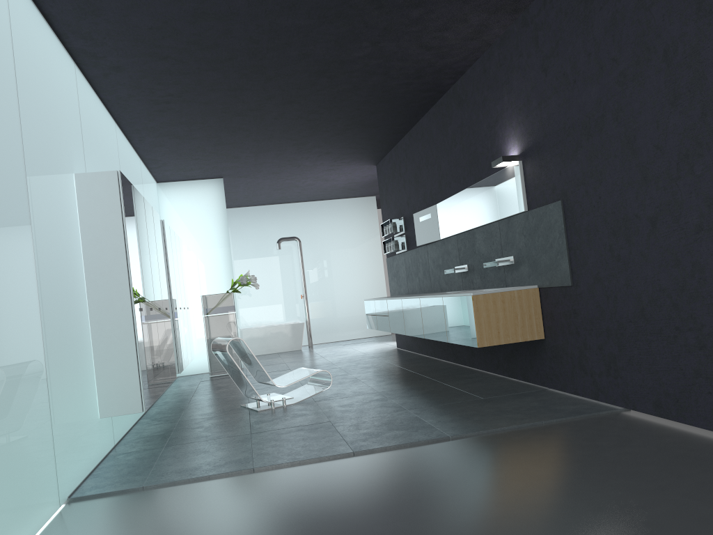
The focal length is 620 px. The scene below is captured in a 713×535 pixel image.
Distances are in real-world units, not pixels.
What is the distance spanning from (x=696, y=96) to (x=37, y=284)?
457cm

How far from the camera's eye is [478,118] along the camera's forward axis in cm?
745

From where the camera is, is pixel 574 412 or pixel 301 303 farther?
pixel 301 303

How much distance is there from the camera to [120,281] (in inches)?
220

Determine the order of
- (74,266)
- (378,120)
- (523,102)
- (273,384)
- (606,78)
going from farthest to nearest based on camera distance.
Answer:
(378,120), (273,384), (523,102), (74,266), (606,78)

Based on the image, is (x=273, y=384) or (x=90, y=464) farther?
(x=273, y=384)

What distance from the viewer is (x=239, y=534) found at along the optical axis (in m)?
3.35

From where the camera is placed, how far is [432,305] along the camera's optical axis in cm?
755

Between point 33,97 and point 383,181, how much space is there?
8.28 metres

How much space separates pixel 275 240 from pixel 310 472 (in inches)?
478

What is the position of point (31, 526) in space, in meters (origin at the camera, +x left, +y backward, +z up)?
(1.92, -3.64, -1.45)

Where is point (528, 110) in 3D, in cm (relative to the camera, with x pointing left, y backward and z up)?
(-173, -621, 171)

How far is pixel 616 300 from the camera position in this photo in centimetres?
510

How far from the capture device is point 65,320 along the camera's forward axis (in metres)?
4.81

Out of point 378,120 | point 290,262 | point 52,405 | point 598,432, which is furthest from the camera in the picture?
point 290,262

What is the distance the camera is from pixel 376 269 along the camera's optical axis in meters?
16.6

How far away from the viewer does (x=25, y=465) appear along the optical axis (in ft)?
12.0

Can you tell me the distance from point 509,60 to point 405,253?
510 centimetres

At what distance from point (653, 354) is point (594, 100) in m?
2.11

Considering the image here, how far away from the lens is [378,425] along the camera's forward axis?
5.57 m

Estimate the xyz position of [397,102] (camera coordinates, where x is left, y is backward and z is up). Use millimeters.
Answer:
(-578, -8607, 2484)

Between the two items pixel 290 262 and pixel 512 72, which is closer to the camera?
pixel 512 72

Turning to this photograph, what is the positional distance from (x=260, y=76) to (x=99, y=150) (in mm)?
1974
